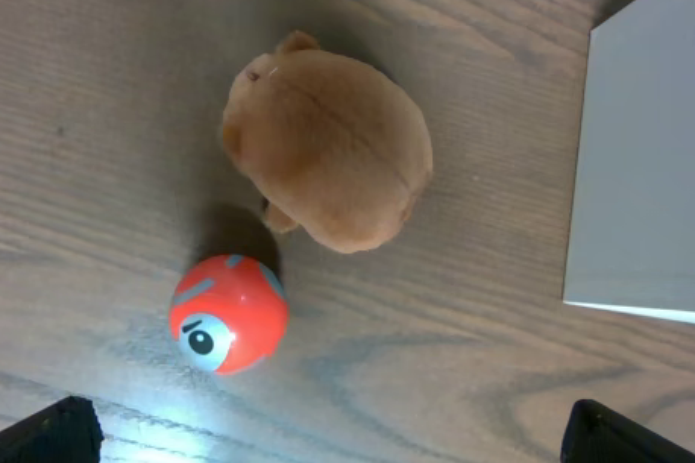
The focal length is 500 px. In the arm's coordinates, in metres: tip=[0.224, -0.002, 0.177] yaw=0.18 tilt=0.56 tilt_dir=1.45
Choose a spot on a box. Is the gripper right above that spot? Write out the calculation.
Box: at (651, 267)
Going straight down, the gripper lands at: (265, 344)
Offset right in the picture ~ 0.190 m
Offset up in the picture ~ 0.039 m
Picture right, in the arm's axes = (cos(yaw), sin(yaw)) = (cos(0.18), sin(0.18)) = (0.984, 0.179)
Picture up, in the arm's axes = (-sin(yaw), cos(yaw)) = (-0.179, 0.984)
Move = offset right * picture right + offset up * picture up = 0.190 * (0.984, 0.179) + 0.039 * (-0.179, 0.984) = (0.180, 0.072) m
New position = tip + move = (0.224, -0.002) + (0.180, 0.072) = (0.404, 0.070) m
Length of the move = sqrt(0.180**2 + 0.072**2) = 0.194 m
Lined up (within 0.02 m)? 0.194 >= 0.02, so no
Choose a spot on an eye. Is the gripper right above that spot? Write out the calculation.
Eye: at (207, 336)
Going straight down, the gripper lands at: (265, 344)
Offset right in the picture ~ -0.027 m
Offset up in the picture ~ 0.005 m
Picture right, in the arm's axes = (cos(yaw), sin(yaw)) = (cos(0.18), sin(0.18)) = (0.984, 0.179)
Picture up, in the arm's axes = (-sin(yaw), cos(yaw)) = (-0.179, 0.984)
Move = offset right * picture right + offset up * picture up = -0.027 * (0.984, 0.179) + 0.005 * (-0.179, 0.984) = (-0.027, 0.000) m
New position = tip + move = (0.224, -0.002) + (-0.027, 0.000) = (0.197, -0.002) m
Length of the move = sqrt((-0.027)**2 + 0.000**2) = 0.027 m
Lined up (within 0.02 m)? 0.027 >= 0.02, so no
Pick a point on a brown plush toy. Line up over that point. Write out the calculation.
Brown plush toy: at (325, 131)
Going straight down, the gripper lands at: (265, 344)
Offset right in the picture ~ 0.021 m
Offset up in the picture ~ 0.095 m
Picture right, in the arm's axes = (cos(yaw), sin(yaw)) = (cos(0.18), sin(0.18)) = (0.984, 0.179)
Picture up, in the arm's axes = (-sin(yaw), cos(yaw)) = (-0.179, 0.984)
Move = offset right * picture right + offset up * picture up = 0.021 * (0.984, 0.179) + 0.095 * (-0.179, 0.984) = (0.004, 0.097) m
New position = tip + move = (0.224, -0.002) + (0.004, 0.097) = (0.228, 0.095) m
Length of the move = sqrt(0.004**2 + 0.097**2) = 0.097 m
Lined up already (within 0.02 m)? 0.097 >= 0.02, so no
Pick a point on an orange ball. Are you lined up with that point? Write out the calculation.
Orange ball: at (231, 313)
Going straight down, the gripper lands at: (265, 344)
Offset right in the picture ~ -0.017 m
Offset up in the picture ~ 0.015 m
Picture right, in the arm's axes = (cos(yaw), sin(yaw)) = (cos(0.18), sin(0.18)) = (0.984, 0.179)
Picture up, in the arm's axes = (-sin(yaw), cos(yaw)) = (-0.179, 0.984)
Move = offset right * picture right + offset up * picture up = -0.017 * (0.984, 0.179) + 0.015 * (-0.179, 0.984) = (-0.019, 0.012) m
New position = tip + move = (0.224, -0.002) + (-0.019, 0.012) = (0.205, 0.010) m
Length of the move = sqrt((-0.019)**2 + 0.012**2) = 0.022 m
Lined up (within 0.02 m)? 0.022 >= 0.02, so no
